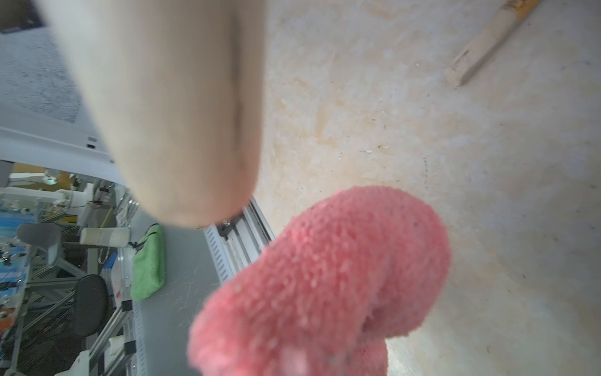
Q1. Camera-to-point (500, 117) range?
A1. ~20.7 cm

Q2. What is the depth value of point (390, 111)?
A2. ~27.3 cm

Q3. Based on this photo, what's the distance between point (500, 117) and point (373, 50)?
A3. ~17.9 cm

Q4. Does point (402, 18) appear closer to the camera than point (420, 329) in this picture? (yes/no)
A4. No

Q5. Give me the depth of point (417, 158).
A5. ~24.5 cm

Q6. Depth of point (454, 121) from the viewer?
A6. ~22.9 cm

